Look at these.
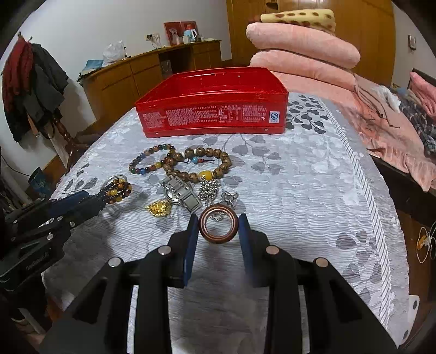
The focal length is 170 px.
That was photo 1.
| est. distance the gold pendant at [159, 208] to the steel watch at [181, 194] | 29 millimetres. |
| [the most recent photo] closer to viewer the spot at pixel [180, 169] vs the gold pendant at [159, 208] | The gold pendant at [159, 208]. |
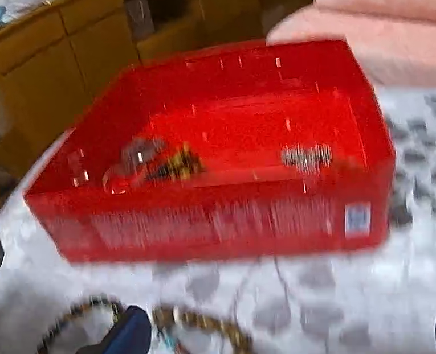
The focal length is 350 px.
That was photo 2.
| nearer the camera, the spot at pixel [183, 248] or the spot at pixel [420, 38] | The spot at pixel [183, 248]. |
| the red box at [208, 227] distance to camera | 204 millimetres. |
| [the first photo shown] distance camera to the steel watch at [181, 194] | 164 millimetres. |
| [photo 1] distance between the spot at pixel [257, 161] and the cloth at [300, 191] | 66 millimetres. |
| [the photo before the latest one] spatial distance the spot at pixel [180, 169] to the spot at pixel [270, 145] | 129 millimetres. |
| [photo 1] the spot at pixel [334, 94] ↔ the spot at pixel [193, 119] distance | 731 millimetres. |
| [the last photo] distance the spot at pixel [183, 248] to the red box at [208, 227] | 28 millimetres. |
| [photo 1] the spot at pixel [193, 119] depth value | 244 millimetres. |
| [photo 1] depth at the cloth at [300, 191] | 170 millimetres. |
